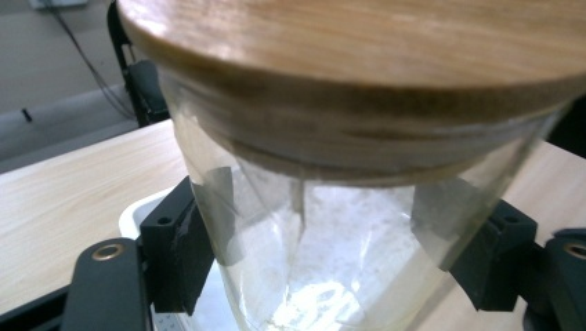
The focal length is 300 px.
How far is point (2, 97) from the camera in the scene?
114.1cm

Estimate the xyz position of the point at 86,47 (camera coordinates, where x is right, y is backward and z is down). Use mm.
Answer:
(-829, -1192, -475)

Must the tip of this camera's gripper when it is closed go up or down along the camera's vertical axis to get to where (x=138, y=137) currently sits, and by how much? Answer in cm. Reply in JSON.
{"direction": "up", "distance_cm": 4.8}

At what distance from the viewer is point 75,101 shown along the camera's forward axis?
1671mm

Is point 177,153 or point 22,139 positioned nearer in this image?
point 177,153

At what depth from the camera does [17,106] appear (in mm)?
1189

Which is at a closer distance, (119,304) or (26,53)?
(119,304)

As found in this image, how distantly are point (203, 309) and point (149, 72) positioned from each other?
97.0cm

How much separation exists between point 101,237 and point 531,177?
503mm

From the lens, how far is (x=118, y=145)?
0.414 m

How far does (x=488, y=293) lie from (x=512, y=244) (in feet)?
0.045

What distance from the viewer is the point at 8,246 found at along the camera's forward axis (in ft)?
0.968

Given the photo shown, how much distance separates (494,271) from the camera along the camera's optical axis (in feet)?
0.230

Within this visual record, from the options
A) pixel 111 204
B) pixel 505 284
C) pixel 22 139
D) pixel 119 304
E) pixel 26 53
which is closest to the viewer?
pixel 119 304

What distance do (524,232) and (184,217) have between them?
0.080 m

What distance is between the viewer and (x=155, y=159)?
0.393m

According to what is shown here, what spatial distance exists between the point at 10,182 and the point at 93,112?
144.4 centimetres

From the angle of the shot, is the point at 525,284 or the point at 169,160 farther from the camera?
the point at 169,160

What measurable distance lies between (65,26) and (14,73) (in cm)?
26.1

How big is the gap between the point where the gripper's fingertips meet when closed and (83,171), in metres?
0.378

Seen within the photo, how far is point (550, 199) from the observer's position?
0.347 meters

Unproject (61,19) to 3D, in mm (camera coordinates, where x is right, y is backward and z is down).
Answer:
(-855, -1098, -539)

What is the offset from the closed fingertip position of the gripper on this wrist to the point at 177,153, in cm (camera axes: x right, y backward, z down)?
(-16.4, -28.6, -2.3)

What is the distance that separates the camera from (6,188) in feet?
1.158

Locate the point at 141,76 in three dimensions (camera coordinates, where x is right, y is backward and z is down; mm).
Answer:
(-501, -986, -295)

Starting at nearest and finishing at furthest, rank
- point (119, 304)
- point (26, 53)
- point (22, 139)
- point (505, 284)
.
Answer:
1. point (119, 304)
2. point (505, 284)
3. point (26, 53)
4. point (22, 139)

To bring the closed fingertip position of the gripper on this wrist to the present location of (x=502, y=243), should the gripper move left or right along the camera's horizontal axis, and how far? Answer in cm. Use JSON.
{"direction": "right", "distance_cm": 3.8}
